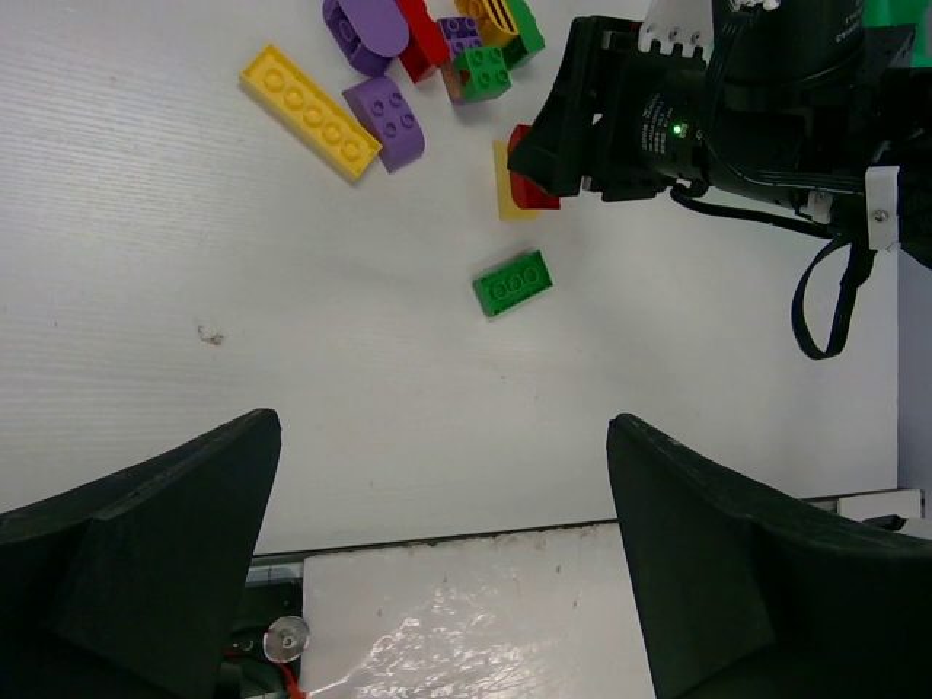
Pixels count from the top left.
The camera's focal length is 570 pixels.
### Someone sees this photo directly on a screen. Which half, left or right, should they look at to find the long yellow brick at (309, 111)?
[A] left
[B] right
A

### After the wrist spins the camera half a turn around its viewing axis, where would the long yellow brick at (309, 111) be relative to the green brick at (513, 281): left or right?
[A] right
[B] left
A

